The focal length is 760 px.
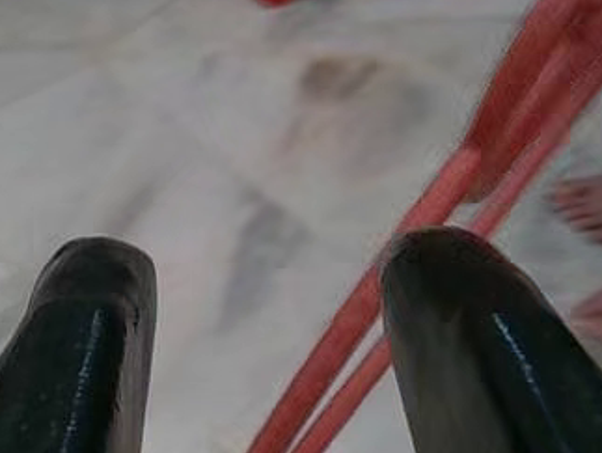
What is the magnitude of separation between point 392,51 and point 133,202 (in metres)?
0.43

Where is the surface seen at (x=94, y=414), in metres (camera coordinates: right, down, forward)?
(-0.017, 0.016, 0.061)

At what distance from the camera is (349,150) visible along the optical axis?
1023mm

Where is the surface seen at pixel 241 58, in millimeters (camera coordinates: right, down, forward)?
(-92, -255, 1146)

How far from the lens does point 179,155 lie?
105.7cm

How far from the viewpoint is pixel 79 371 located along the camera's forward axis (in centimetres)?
6.4

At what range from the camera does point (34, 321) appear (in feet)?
0.23

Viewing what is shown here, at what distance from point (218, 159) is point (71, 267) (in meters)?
0.97

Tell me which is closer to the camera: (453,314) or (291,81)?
(453,314)

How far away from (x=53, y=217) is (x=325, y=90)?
0.43 meters

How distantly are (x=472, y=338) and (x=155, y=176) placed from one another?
0.99m

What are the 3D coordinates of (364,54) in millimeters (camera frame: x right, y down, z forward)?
(90, -250, 1114)

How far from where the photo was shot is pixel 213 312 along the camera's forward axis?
91.9cm

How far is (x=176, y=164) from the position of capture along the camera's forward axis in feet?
3.44

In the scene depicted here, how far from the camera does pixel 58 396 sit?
0.06 meters

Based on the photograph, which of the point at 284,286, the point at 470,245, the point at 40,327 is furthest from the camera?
the point at 284,286

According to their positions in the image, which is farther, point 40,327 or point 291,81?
point 291,81

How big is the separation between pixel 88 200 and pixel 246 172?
22.7cm

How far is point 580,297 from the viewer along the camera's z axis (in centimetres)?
90.1

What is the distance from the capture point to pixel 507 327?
76 millimetres

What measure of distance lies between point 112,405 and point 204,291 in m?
0.88

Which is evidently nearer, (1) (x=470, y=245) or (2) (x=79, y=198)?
(1) (x=470, y=245)

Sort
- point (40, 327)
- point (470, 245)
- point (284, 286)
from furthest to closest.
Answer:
point (284, 286)
point (470, 245)
point (40, 327)
